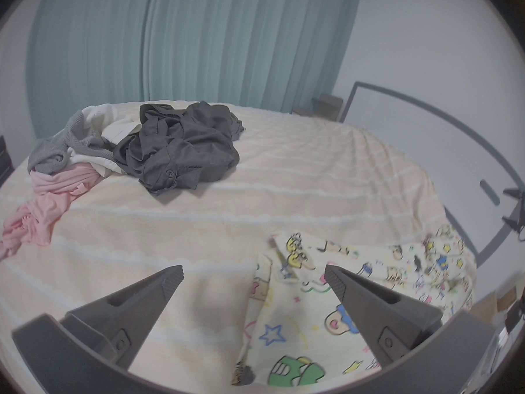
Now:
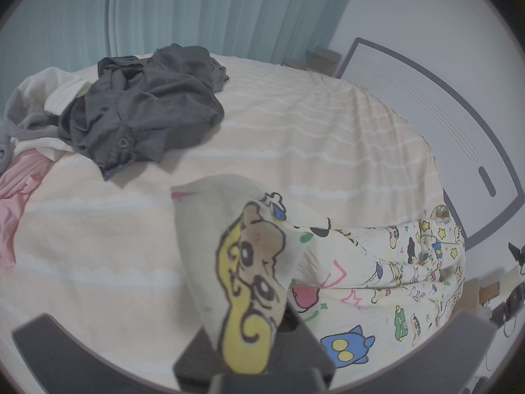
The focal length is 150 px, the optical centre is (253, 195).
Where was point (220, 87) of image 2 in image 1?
[237, 137]
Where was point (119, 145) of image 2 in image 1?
[167, 175]
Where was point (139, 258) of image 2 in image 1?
[171, 251]
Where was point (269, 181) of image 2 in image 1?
[271, 208]
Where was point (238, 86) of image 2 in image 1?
[251, 135]
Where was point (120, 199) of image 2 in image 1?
[161, 211]
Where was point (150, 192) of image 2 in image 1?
[184, 209]
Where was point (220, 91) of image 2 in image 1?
[237, 139]
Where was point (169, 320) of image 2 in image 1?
[186, 295]
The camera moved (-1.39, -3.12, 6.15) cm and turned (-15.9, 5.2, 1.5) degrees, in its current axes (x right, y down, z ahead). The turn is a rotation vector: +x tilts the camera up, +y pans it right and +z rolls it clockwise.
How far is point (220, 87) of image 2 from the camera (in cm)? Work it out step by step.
In image 1: (237, 137)
Lens distortion: too large to triangulate
Estimated depth ≈ 32.5 cm
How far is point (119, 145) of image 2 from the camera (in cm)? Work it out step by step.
In image 1: (167, 175)
Lens distortion: too large to triangulate
Estimated depth ≈ 12.2 cm
